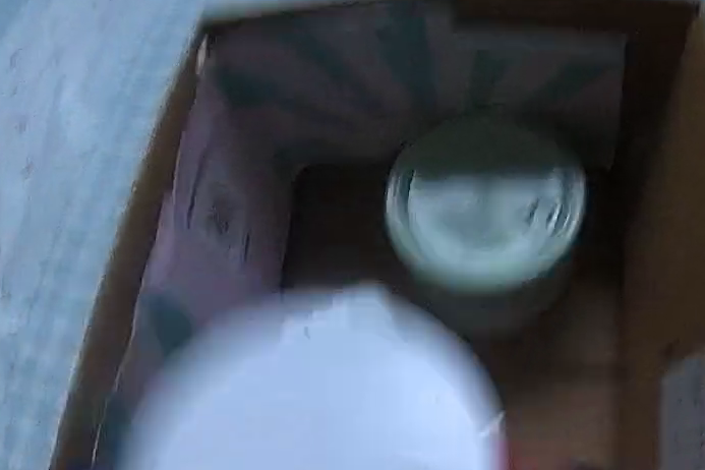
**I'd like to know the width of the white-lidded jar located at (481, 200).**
0.063m.

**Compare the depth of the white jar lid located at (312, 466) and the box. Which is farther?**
The box.

